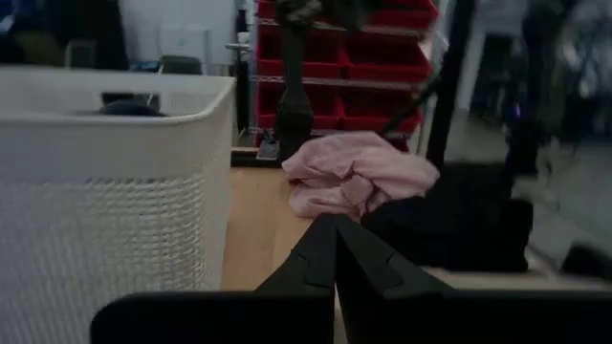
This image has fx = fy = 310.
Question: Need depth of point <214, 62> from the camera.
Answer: 3967 mm

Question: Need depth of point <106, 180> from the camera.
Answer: 139 mm

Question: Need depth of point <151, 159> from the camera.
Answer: 140 mm

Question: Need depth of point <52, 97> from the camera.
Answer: 419 mm

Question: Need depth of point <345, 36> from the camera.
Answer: 2047 mm

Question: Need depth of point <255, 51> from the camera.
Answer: 1966 mm

